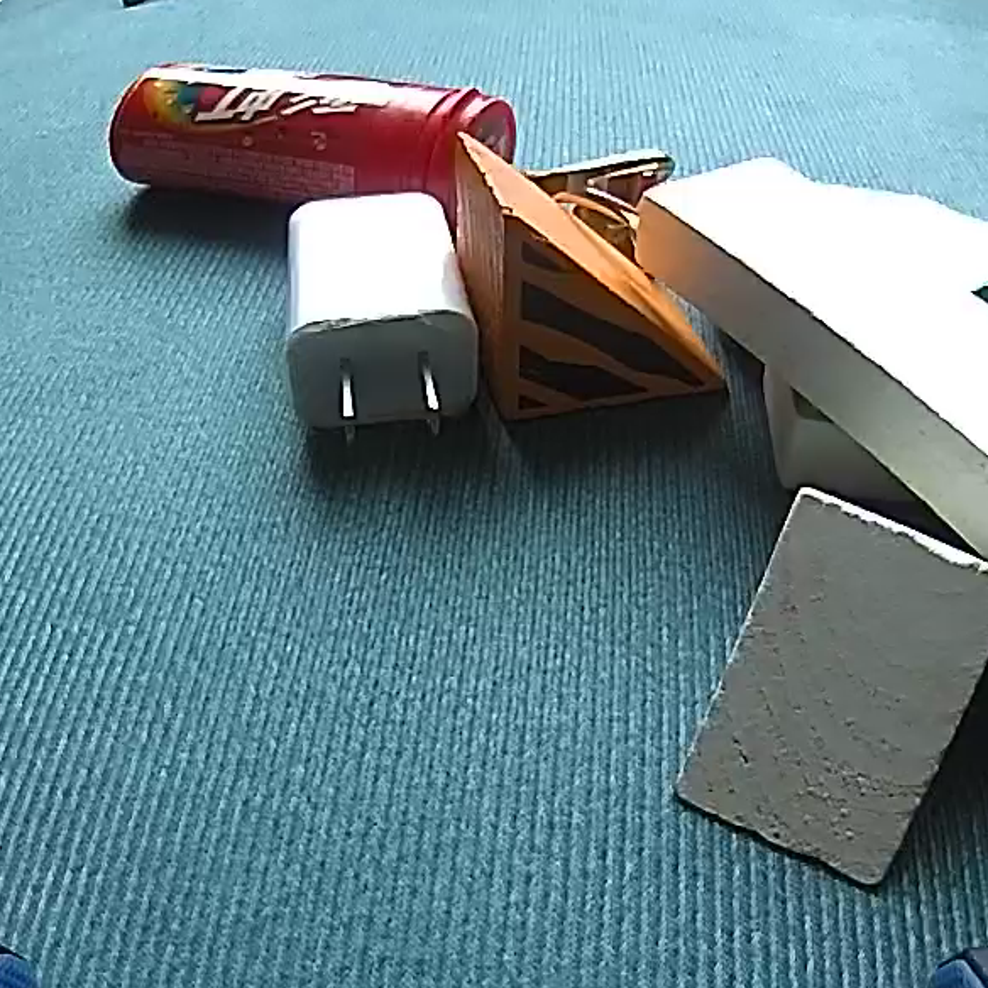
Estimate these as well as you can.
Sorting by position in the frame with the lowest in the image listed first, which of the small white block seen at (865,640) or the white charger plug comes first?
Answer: The small white block.
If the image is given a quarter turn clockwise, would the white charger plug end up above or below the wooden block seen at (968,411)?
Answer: Above.
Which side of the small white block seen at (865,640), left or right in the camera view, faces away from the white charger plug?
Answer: Right.
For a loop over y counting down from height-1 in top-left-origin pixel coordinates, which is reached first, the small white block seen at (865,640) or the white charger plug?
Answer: The small white block.
